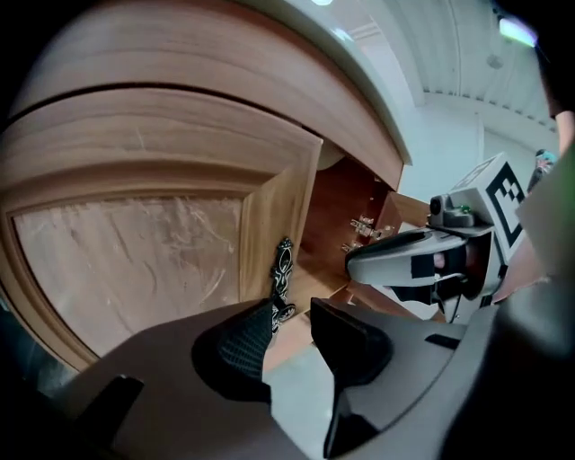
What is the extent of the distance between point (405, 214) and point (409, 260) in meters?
0.22

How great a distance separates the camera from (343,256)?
38.6 centimetres

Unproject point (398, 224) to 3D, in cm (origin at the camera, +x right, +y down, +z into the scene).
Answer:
(23.8, -1.6, 25.0)

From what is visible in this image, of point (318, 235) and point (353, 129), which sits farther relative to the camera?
point (318, 235)

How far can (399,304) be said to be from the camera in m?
0.27

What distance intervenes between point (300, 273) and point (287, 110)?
35.4 cm

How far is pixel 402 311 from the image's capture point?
265mm

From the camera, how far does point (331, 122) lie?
0.09 m

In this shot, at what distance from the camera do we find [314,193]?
1.503 feet

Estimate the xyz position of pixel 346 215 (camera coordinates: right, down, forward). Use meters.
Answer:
(0.164, -0.048, 0.375)

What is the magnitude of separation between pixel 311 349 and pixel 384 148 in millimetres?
728

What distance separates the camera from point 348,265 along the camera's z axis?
0.413 ft

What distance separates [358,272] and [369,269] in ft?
0.04

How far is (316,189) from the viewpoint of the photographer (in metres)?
0.45

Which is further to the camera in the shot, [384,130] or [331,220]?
[331,220]

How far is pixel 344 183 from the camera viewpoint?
36.9 centimetres

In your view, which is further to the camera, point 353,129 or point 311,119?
point 353,129

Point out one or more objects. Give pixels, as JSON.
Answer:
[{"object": "black ornate handle", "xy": [282, 269]}]
